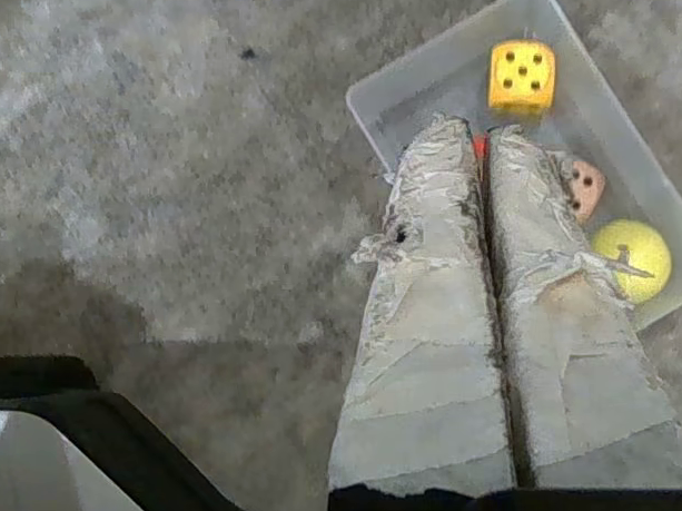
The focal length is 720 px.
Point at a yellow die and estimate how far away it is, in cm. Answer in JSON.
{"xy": [522, 77], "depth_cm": 57.4}
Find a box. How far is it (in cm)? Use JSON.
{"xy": [424, 106], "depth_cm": 62.9}
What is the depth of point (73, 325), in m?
0.627
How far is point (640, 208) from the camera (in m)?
0.581
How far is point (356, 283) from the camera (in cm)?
61.9
